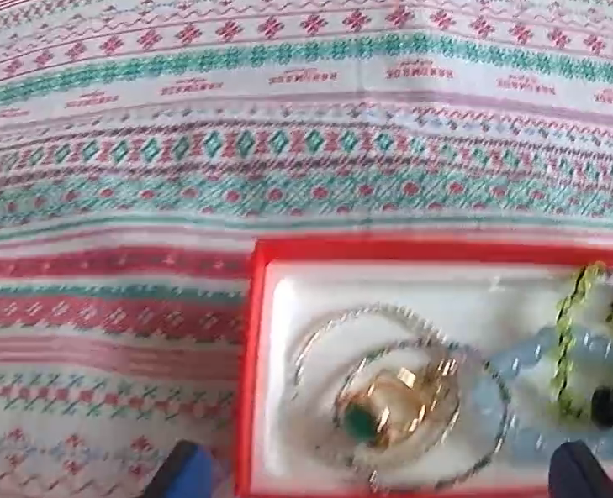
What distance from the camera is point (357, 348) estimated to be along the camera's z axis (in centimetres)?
18.7

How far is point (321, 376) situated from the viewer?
0.182m

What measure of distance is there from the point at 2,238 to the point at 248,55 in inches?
7.42

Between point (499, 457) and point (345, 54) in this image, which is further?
point (345, 54)

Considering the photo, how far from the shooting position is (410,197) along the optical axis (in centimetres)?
24.7

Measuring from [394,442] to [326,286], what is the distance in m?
0.065

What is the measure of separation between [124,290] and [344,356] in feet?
0.371

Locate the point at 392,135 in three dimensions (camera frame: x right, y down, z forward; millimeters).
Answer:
(44, -61, 268)

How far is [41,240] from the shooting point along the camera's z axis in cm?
25.2

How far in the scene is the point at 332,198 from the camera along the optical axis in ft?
0.828

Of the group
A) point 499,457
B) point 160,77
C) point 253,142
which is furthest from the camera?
point 160,77

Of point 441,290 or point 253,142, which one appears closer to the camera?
point 441,290

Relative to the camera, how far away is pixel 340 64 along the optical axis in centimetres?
31.4

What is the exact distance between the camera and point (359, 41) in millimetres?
319

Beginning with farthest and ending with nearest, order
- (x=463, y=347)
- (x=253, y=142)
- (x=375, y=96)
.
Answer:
(x=375, y=96)
(x=253, y=142)
(x=463, y=347)

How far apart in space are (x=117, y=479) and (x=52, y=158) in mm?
180

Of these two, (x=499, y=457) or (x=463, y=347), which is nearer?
(x=499, y=457)

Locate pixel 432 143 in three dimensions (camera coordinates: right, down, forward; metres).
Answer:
(0.067, -0.059, 0.271)

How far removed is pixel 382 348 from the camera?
18.6cm

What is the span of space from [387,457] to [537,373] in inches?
2.55

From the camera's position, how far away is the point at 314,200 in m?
0.253

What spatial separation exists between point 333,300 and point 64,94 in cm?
26.0

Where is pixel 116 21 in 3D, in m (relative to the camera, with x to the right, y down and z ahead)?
(-0.144, -0.170, 0.340)
